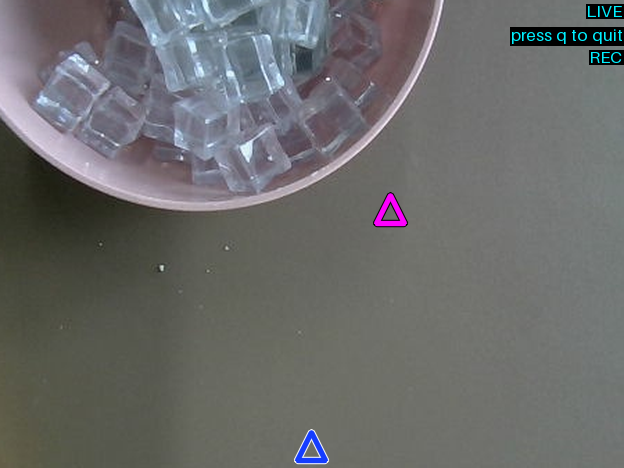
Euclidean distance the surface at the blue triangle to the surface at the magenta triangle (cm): 14
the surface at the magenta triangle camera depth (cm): 36
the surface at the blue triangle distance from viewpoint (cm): 36
